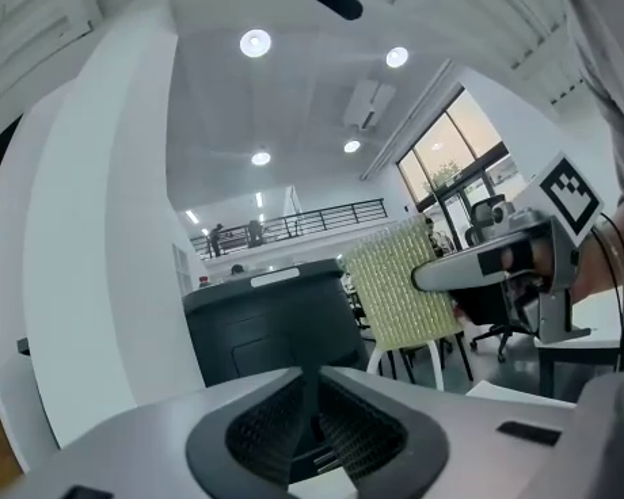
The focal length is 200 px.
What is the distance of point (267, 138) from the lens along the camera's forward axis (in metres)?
4.931

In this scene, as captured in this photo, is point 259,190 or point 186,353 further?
point 259,190

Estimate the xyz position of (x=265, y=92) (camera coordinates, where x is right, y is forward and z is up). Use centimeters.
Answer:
(-97.3, 380.9, 336.0)

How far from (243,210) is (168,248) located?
230.88 inches

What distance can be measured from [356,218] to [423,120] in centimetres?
343.5

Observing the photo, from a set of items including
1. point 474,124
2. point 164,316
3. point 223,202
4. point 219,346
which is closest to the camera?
point 164,316

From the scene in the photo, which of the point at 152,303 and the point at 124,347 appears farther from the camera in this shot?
the point at 152,303

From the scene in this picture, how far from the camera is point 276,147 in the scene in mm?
5239

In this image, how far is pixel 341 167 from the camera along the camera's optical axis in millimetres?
6548

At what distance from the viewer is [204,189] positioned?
17.363ft

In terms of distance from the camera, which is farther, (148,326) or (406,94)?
(406,94)

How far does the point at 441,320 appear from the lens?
170mm

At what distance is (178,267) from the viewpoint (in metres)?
2.022

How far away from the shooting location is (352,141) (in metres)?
5.617

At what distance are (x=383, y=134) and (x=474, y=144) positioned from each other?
2.545 meters

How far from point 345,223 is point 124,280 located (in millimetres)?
6357

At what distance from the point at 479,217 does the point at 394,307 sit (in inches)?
62.54

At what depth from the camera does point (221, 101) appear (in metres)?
3.642

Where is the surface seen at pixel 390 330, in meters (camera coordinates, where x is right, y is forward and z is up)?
(0.078, 0.187, -0.080)

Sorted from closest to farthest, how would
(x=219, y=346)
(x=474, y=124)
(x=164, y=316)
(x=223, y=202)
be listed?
1. (x=164, y=316)
2. (x=219, y=346)
3. (x=474, y=124)
4. (x=223, y=202)

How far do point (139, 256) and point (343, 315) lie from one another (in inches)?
21.77

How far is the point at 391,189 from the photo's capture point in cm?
645.5

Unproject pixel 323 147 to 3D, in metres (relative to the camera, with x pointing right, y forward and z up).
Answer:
(0.333, 5.680, 2.972)
